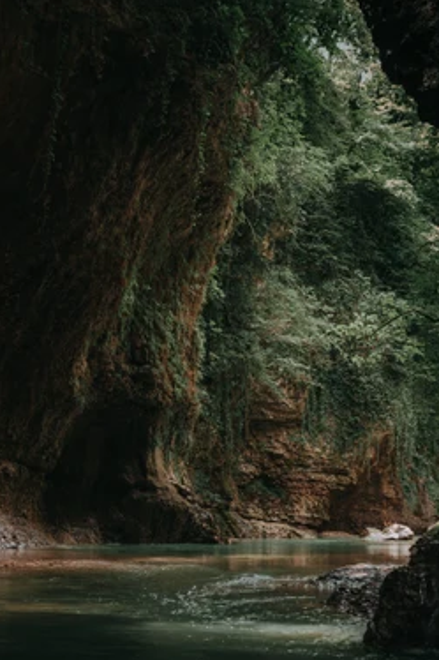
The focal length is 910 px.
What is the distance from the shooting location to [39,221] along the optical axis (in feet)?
40.1

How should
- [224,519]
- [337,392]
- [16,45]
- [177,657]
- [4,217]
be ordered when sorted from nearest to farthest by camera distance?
1. [177,657]
2. [16,45]
3. [4,217]
4. [224,519]
5. [337,392]

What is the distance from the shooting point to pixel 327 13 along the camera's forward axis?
1258 centimetres

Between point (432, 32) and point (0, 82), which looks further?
point (0, 82)

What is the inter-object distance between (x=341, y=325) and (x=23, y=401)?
39.5ft

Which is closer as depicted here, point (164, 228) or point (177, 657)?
point (177, 657)

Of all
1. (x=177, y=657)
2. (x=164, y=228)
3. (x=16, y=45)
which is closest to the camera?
(x=177, y=657)

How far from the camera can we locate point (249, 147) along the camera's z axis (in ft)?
49.8

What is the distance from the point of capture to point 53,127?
10.6 meters

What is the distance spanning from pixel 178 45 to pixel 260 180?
21.8 ft

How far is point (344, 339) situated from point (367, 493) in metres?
5.16

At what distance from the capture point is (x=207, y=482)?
22.8 meters

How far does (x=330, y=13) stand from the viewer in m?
12.6

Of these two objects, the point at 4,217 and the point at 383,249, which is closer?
the point at 4,217

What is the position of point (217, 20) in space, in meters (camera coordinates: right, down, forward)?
(-0.02, -3.87, 11.44)

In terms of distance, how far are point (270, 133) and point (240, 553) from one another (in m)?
7.31

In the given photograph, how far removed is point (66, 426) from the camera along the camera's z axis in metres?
15.8

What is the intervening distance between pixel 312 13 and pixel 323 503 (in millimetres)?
16267

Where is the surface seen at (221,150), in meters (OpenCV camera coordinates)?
(0.03, -2.81, 14.33)

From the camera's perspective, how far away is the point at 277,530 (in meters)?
24.2

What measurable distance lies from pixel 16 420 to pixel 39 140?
5.10 meters

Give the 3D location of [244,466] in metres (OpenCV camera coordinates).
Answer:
(0.69, 3.78, 25.12)

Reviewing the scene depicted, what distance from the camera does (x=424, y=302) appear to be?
24.2 meters
